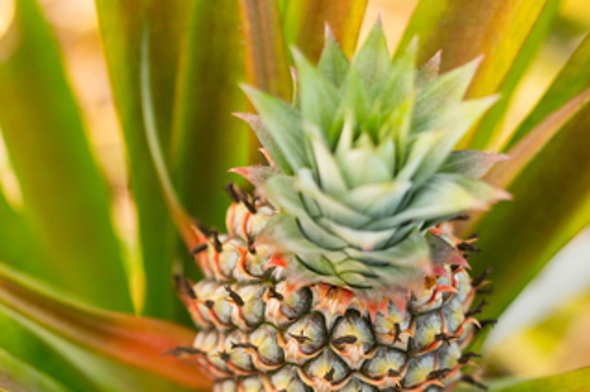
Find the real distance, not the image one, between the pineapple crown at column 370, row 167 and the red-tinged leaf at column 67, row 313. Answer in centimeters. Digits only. 12.7
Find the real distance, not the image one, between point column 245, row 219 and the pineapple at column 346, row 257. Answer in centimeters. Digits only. 4.8
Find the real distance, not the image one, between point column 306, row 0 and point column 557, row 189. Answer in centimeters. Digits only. 13.2
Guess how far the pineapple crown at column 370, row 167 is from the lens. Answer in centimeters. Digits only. 33.5
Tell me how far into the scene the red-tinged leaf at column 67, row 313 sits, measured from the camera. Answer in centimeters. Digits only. 38.2
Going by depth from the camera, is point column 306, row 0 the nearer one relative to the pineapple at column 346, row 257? no
